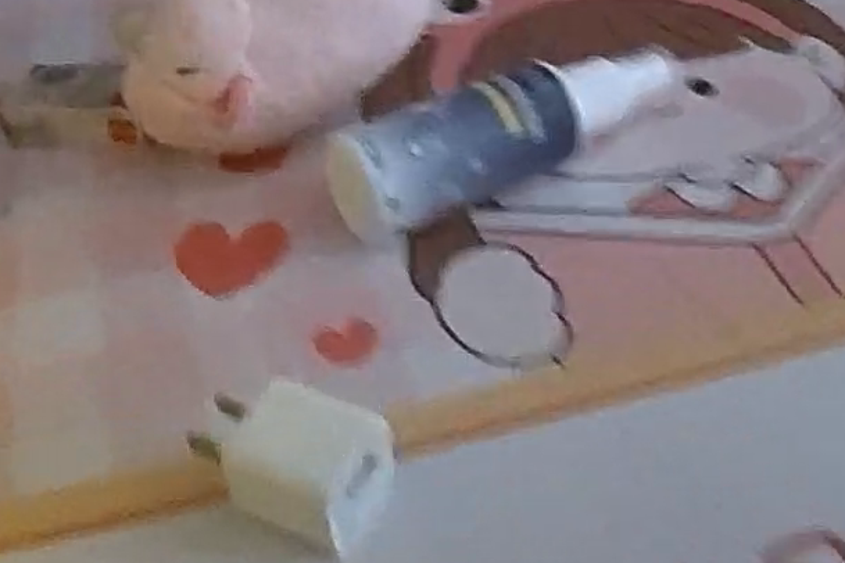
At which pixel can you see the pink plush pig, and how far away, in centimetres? (276, 11), 29.2 centimeters
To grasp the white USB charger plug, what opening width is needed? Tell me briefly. Around 3.3 centimeters across.
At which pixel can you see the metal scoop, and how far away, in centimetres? I can't find the metal scoop in this picture.
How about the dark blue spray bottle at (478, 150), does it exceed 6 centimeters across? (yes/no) No
